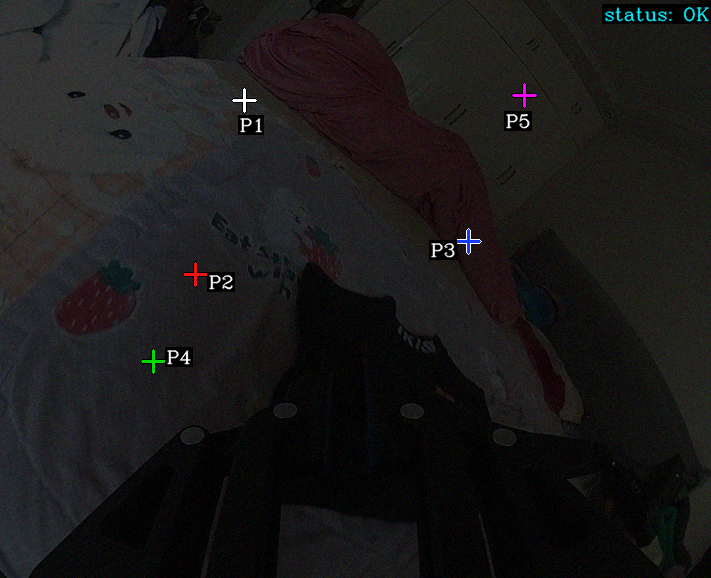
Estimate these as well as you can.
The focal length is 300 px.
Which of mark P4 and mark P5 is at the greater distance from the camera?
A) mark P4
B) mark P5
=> B
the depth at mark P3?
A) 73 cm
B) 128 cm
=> B
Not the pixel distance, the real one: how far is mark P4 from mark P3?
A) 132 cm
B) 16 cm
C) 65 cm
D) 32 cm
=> A
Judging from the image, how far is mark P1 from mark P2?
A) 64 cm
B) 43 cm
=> A
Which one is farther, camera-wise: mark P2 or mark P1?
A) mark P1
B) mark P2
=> A
